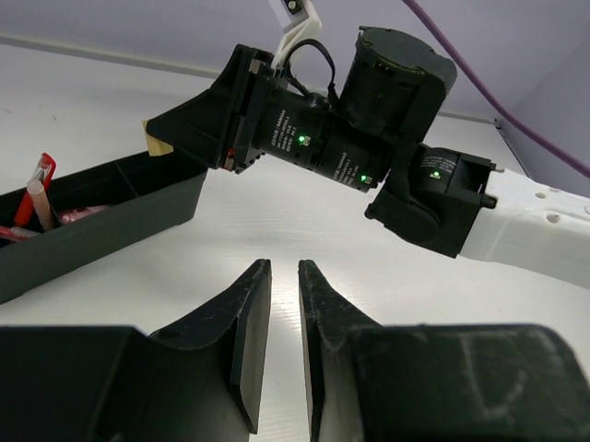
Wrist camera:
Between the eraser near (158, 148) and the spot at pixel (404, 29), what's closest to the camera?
Closer: the eraser near (158, 148)

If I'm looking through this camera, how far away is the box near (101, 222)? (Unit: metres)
It's about 0.336 m away.

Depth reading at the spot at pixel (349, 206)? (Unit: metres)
About 0.568 m.

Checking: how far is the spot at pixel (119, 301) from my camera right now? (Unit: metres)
I'd say 0.381 m.

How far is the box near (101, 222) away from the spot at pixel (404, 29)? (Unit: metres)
I get 0.628 m.

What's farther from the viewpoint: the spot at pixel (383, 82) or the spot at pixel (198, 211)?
The spot at pixel (198, 211) is further.

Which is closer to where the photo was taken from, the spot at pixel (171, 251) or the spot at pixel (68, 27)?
The spot at pixel (171, 251), it seems.

